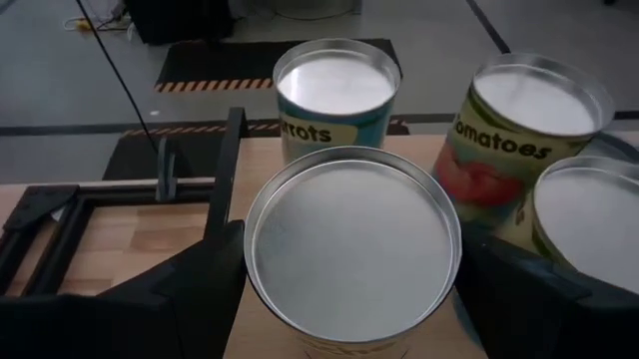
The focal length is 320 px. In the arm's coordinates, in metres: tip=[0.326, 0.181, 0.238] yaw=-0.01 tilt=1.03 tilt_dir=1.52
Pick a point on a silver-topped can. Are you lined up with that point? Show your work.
Silver-topped can: at (351, 244)
Spot straight below the gripper: (351, 238)
Error right in the image ≈ -0.001 m
Error up in the image ≈ -0.006 m
Image right, in the arm's axes = (cos(yaw), sin(yaw)) = (cos(-0.01), sin(-0.01)) = (1.000, -0.010)
Image up, in the arm's axes = (-sin(yaw), cos(yaw)) = (0.010, 1.000)
Move = error right × image right + error up × image up = -0.001 × (1.000, -0.010) + (-0.006) × (0.010, 1.000) = (-0.001, -0.006) m
New position = tip + move = (0.326, 0.181) + (-0.001, -0.006) = (0.325, 0.175) m
Length of the move = √((-0.001)² + (-0.006)²) = 0.006 m
Lined up (within 0.02 m)? 0.006 < 0.02, so yes
